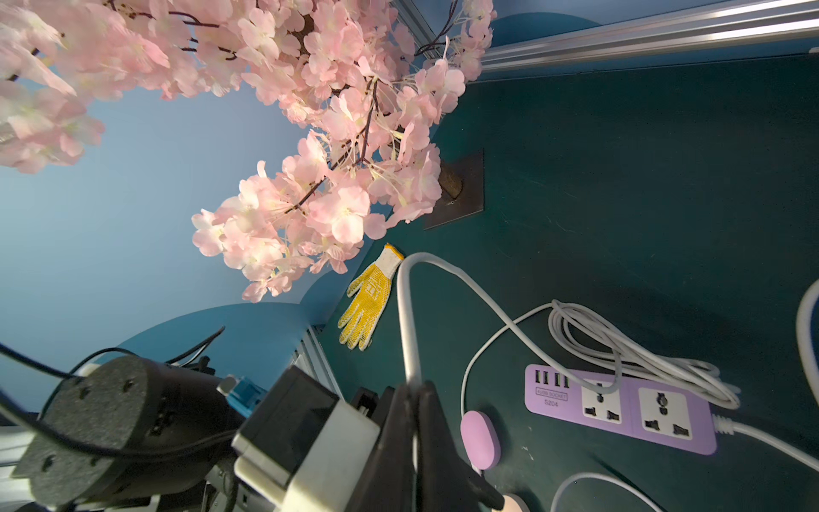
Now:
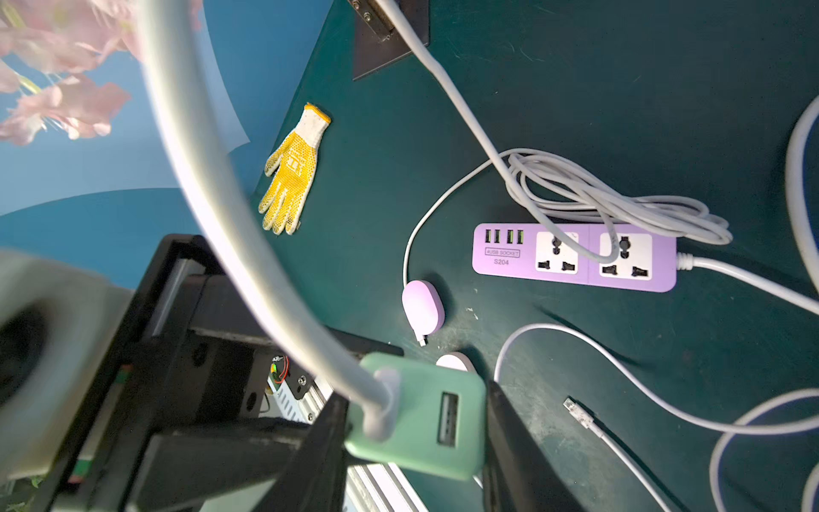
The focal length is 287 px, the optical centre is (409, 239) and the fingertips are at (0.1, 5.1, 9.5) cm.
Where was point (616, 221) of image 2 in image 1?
[650, 376]
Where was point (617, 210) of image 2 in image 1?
[648, 366]
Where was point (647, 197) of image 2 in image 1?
[671, 358]
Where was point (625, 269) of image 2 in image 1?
[666, 426]
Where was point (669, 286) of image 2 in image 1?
[712, 449]
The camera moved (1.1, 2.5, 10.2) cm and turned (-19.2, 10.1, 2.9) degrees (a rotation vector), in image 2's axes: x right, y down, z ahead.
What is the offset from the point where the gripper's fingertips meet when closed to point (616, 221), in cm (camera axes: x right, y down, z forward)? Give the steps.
Match in image 1: (650, 376)
Lens distortion: small
Without the rotation = (650, 376) rotated by (19.2, -10.1, -2.9) degrees = (562, 253)
Shift in x = 562 − 616 = -54 px
Pixels from centre = 562 − 409 = 153 px
Depth = (focal length × move right − pixels from centre × move ahead) / shift = (287 × 1.1 − 153 × 10.2) / (-54) = (315.7 − 1560.6) / (-54) = -1244.9 / (-54) = 23.1 cm
Right of the camera ≈ 16.6 cm
Down from the camera ≈ -1.3 cm
Offset = (right, down, depth) − fingertips = (16.6, -1.3, 23.1) − (0.1, 5.1, 9.5) = (16.5, -6.4, 13.6) cm
Would the fingertips close on that exact spot? no
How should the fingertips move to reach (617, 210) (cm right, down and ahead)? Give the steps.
Match in image 1: (648, 366)
Lens distortion: small
Without the rotation = (648, 366) rotated by (19.2, -10.1, -2.9) degrees = (562, 246)
Shift in x = 562 − 617 = -55 px
Pixels from centre = 562 − 409 = 153 px
Depth = (focal length × move right − pixels from centre × move ahead) / shift = (287 × 1.1 − 153 × 10.2) / (-55) = (315.7 − 1560.6) / (-55) = -1244.9 / (-55) = 22.6 cm
Right of the camera ≈ 16.3 cm
Down from the camera ≈ -2.1 cm
Offset = (right, down, depth) − fingertips = (16.3, -2.1, 22.6) − (0.1, 5.1, 9.5) = (16.2, -7.2, 13.1) cm
Would the fingertips close on that exact spot? no
